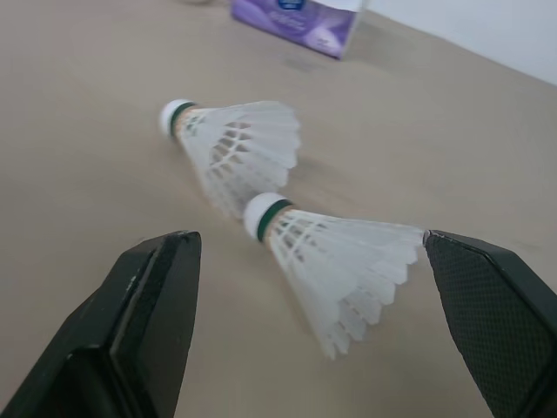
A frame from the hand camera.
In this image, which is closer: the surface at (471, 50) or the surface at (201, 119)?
The surface at (201, 119)
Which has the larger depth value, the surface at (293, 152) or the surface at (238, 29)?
The surface at (238, 29)
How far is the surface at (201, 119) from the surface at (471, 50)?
Approximately 18.3 in
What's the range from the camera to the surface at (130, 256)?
Approximately 2.9 in
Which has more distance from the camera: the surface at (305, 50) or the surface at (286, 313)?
The surface at (305, 50)
